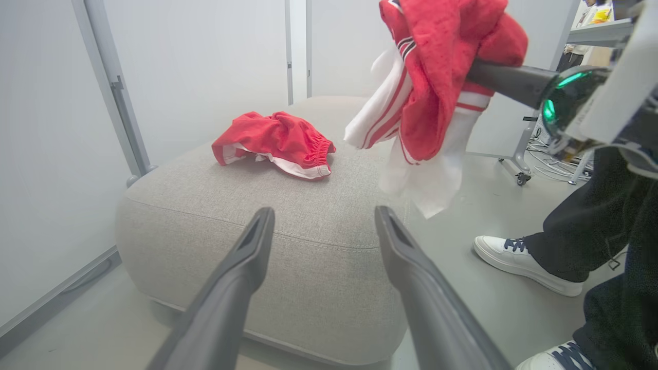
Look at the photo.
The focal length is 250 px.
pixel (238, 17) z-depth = 0.945m
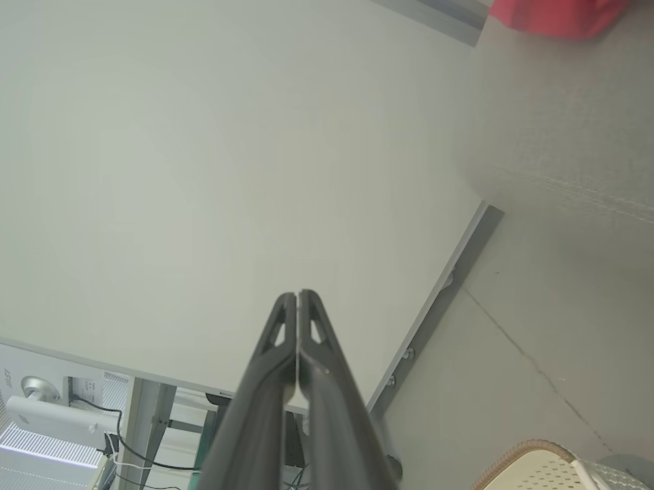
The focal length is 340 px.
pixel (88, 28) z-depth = 0.520m
